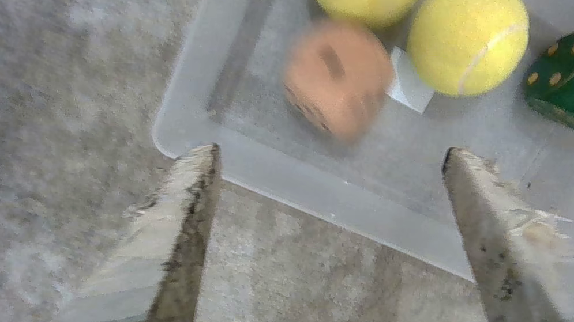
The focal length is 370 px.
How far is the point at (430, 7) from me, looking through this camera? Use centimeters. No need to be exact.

22 centimeters.

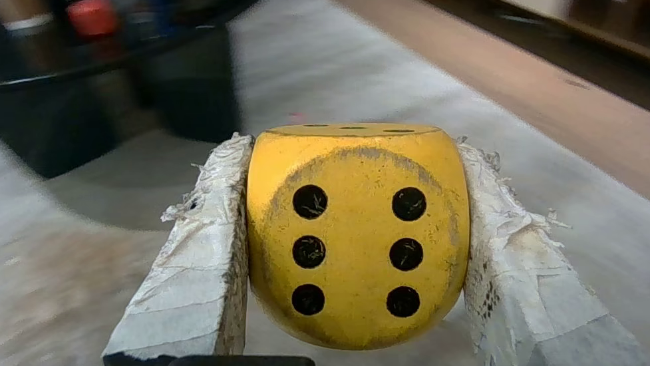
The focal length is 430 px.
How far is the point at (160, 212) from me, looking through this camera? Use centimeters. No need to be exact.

102 centimeters.

